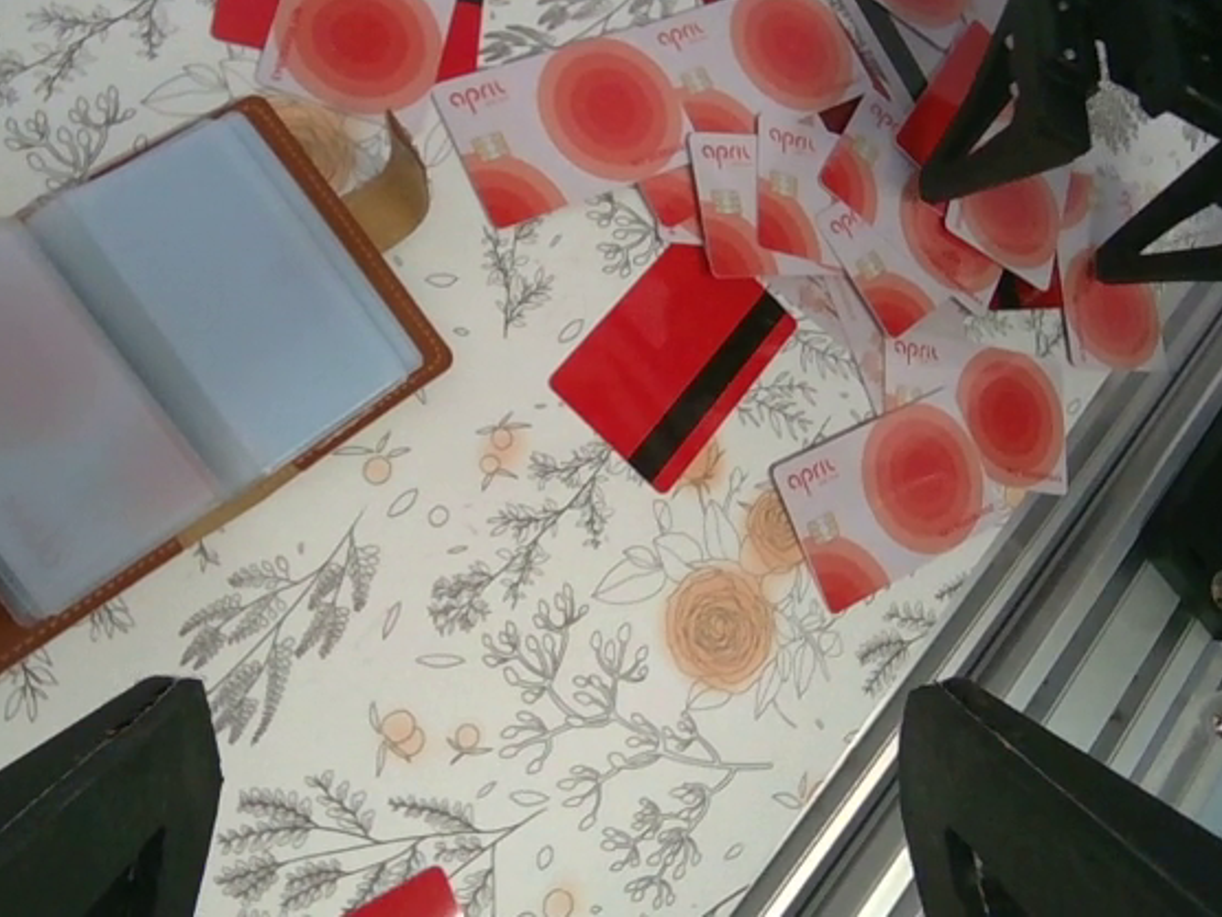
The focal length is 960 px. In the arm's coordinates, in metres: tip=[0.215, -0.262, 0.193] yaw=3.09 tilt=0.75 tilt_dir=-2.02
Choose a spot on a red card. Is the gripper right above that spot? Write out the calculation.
Red card: pixel (653, 379)
Spot straight below the gripper: (341, 667)
Offset right in the picture ~ 0.099 m
Offset up in the picture ~ 0.091 m
Picture right, in the arm's axes = (cos(yaw), sin(yaw)) = (cos(3.09), sin(3.09)) = (-0.999, 0.052)
Picture up, in the arm's axes = (-sin(yaw), cos(yaw)) = (-0.052, -0.999)
Move = offset right * picture right + offset up * picture up = 0.099 * (-0.999, 0.052) + 0.091 * (-0.052, -0.999) = (-0.104, -0.086) m
Target = tip + move = (0.215, -0.262) + (-0.104, -0.086) = (0.111, -0.348) m
Length of the move = sqrt((-0.104)**2 + (-0.086)**2) = 0.135 m
Lined up (within 0.02 m)? 0.135 >= 0.02, so no
